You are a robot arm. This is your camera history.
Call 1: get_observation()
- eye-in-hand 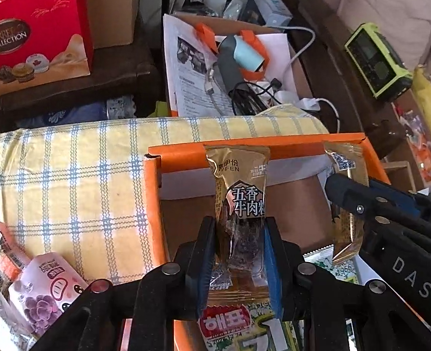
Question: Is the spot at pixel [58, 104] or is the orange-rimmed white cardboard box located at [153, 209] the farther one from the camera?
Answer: The spot at pixel [58, 104].

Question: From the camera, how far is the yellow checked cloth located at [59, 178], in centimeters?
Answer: 17.5 cm.

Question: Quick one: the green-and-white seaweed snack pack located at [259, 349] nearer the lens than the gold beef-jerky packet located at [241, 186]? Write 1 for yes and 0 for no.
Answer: 0

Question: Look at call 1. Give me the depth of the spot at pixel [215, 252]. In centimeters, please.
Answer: 11.2 cm.

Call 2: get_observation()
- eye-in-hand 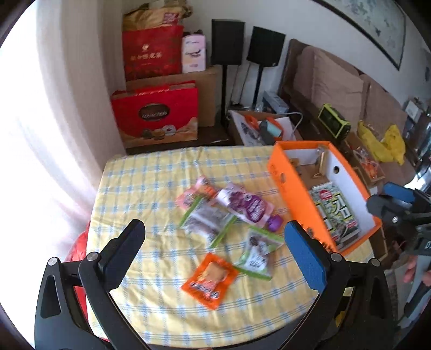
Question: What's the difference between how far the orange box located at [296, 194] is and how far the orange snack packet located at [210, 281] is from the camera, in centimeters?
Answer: 6.0 cm.

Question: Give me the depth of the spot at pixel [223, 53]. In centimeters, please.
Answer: 59.4 cm.

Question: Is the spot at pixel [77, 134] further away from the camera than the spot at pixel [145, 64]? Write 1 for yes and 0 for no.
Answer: 0

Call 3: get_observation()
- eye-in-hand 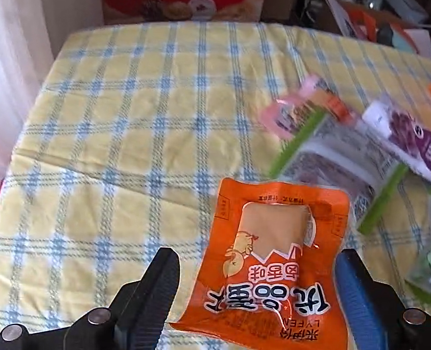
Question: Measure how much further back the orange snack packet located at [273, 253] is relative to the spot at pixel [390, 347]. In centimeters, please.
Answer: 5.1 cm.

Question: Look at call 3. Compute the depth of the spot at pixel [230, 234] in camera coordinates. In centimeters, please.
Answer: 12.3 cm.

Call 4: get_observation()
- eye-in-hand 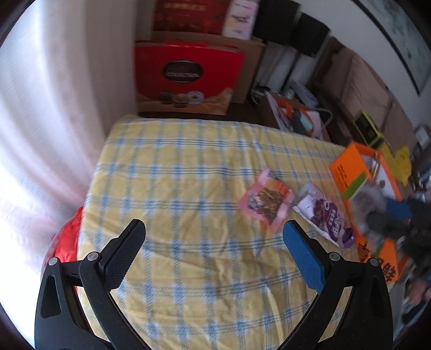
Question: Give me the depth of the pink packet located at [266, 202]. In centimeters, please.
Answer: 19.0 cm.

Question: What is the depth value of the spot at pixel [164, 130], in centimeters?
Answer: 23.1 cm.

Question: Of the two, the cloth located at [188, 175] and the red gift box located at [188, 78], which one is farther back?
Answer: The red gift box.

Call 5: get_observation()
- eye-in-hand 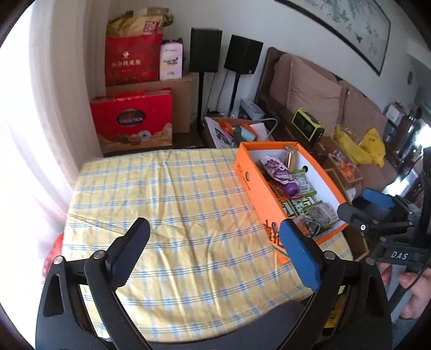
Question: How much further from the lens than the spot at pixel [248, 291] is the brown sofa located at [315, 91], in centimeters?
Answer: 59.5 cm.

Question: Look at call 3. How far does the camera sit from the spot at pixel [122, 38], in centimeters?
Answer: 27.5 cm.

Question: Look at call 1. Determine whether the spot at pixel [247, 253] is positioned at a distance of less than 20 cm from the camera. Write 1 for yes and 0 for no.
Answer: 1

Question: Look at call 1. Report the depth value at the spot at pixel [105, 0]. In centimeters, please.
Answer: 34.1 cm.

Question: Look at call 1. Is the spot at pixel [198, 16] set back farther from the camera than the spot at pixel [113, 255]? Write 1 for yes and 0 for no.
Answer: 1

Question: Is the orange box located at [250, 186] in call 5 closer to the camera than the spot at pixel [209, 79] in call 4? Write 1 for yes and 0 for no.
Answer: 1

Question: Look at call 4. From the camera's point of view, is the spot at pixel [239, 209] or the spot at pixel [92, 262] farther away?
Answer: The spot at pixel [239, 209].

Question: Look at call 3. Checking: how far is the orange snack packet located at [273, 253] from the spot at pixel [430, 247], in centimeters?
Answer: 12.2 cm.

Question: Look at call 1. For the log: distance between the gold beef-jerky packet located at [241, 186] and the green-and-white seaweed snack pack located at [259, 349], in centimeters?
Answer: 13.3 cm.

